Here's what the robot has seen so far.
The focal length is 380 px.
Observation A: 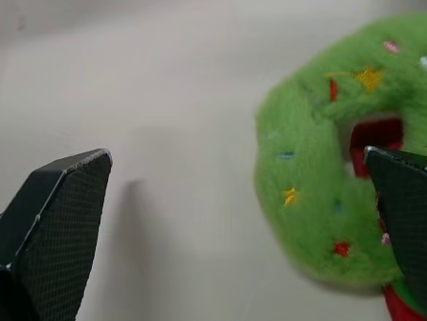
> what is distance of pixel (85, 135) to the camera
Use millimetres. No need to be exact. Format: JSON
{"value_mm": 119}
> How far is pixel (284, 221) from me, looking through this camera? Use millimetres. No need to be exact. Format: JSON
{"value_mm": 100}
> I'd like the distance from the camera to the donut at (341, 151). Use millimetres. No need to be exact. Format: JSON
{"value_mm": 107}
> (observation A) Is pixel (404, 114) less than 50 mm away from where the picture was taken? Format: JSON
{"value": false}
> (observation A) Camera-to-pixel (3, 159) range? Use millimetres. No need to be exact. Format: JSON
{"value_mm": 118}
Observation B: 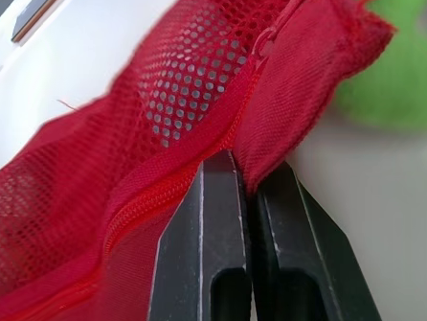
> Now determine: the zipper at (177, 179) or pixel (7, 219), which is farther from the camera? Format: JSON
{"value": "pixel (7, 219)"}
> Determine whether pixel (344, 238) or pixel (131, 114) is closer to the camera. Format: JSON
{"value": "pixel (344, 238)"}
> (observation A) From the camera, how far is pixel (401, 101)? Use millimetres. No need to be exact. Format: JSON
{"value_mm": 103}
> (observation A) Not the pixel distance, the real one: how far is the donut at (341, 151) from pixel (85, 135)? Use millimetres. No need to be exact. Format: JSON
{"value_mm": 79}
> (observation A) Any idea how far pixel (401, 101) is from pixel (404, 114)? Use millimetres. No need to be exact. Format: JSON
{"value_mm": 4}
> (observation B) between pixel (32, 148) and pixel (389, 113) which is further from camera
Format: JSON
{"value": "pixel (32, 148)"}
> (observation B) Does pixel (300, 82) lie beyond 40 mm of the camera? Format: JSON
{"value": true}
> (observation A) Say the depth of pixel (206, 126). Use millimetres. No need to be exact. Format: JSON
{"value_mm": 116}
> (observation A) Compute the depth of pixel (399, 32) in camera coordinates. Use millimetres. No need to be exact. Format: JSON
{"value_mm": 104}
